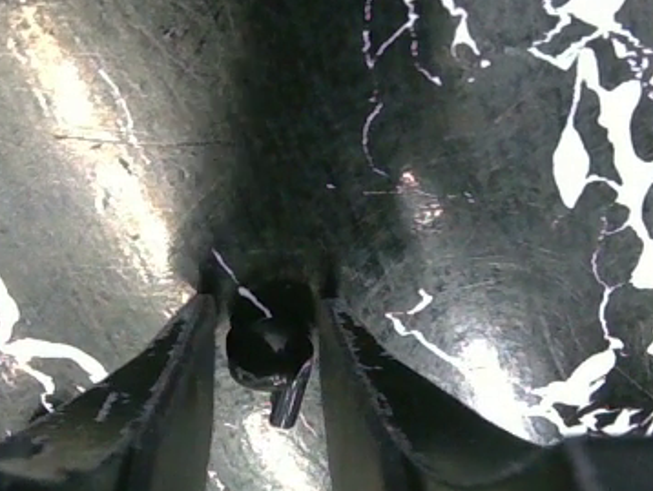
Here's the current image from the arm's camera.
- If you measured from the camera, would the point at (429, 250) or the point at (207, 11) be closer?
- The point at (207, 11).
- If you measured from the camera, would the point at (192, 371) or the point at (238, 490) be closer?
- The point at (192, 371).
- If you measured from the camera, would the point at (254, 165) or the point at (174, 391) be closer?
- The point at (174, 391).
